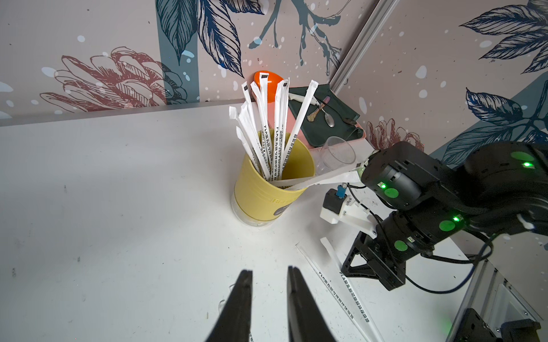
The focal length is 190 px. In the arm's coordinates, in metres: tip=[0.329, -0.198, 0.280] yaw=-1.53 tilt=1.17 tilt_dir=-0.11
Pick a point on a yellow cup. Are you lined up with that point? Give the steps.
Yellow cup: pixel (261, 200)
Going straight down, the gripper lands at: (212, 313)
Error right in the picture ≈ 0.039 m
Error up in the picture ≈ 0.130 m
Picture right, in the arm's axes = (cos(yaw), sin(yaw)) = (cos(-1.53), sin(-1.53)) = (0.041, -0.999)
Picture up, in the arm's axes = (-sin(yaw), cos(yaw)) = (0.999, 0.041)
Move = error right × picture right + error up × picture up = 0.039 × (0.041, -0.999) + 0.130 × (0.999, 0.041) = (0.131, -0.034) m
New position = tip + move = (0.329, -0.198) + (0.131, -0.034) = (0.460, -0.232) m
Length of the move = √(0.131² + (-0.034)²) = 0.135 m
Lined up (within 0.02 m)? 0.135 ≥ 0.02, so no
